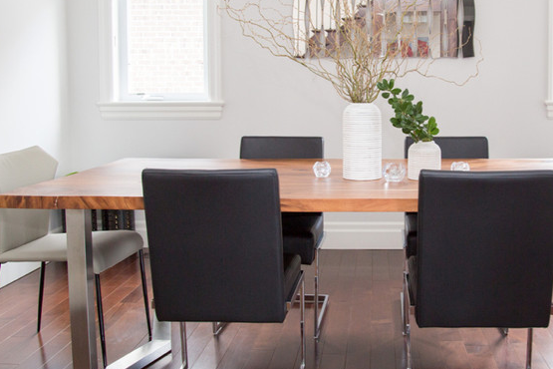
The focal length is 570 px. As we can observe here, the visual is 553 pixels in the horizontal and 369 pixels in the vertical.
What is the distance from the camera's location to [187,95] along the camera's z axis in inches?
170

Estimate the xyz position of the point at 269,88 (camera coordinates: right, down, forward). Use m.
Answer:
(-0.04, -0.69, 4.12)

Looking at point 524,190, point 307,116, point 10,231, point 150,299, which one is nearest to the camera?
point 524,190

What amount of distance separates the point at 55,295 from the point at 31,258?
3.13ft

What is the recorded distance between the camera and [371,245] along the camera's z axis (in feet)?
13.6

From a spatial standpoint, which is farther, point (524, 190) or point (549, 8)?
point (549, 8)

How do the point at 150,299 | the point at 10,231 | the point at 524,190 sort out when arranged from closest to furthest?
the point at 524,190
the point at 10,231
the point at 150,299

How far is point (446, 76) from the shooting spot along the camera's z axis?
3.88 meters

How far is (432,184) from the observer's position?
1647 millimetres

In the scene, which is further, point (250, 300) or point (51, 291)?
point (51, 291)

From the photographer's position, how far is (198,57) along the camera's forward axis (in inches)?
168

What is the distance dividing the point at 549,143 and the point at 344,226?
5.25 feet

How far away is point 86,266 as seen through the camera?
7.29 ft

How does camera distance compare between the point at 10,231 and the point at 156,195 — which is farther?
the point at 10,231

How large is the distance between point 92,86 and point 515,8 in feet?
10.2

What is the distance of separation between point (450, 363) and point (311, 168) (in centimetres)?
103

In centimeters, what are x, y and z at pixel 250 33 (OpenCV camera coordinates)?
(-18, -108, 407)

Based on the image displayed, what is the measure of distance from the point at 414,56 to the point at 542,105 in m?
0.99

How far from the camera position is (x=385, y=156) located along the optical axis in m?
4.16

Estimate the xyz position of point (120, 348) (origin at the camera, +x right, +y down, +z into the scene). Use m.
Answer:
(-0.67, 0.72, 2.73)

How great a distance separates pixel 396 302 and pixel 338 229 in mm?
1130

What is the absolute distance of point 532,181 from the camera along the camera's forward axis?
62.9 inches

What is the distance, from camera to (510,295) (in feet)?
5.63
